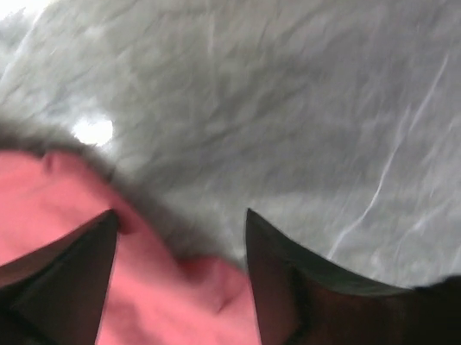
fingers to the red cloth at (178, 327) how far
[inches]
3.7
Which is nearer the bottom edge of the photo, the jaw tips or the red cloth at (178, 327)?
the red cloth at (178, 327)
